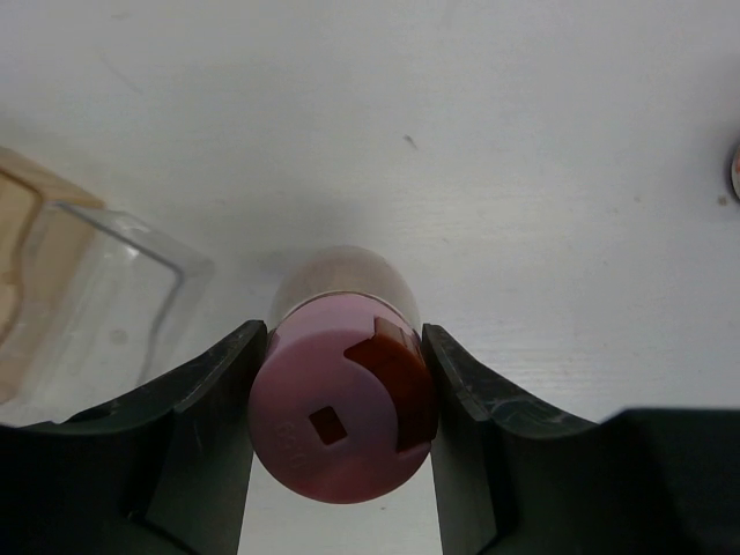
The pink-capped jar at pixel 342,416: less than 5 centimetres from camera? No
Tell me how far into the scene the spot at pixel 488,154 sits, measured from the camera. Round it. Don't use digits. Twenty-nine centimetres
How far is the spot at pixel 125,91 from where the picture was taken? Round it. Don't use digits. Twenty-nine centimetres
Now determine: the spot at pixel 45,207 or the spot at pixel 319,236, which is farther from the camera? The spot at pixel 319,236
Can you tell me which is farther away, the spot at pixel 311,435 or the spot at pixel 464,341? The spot at pixel 464,341
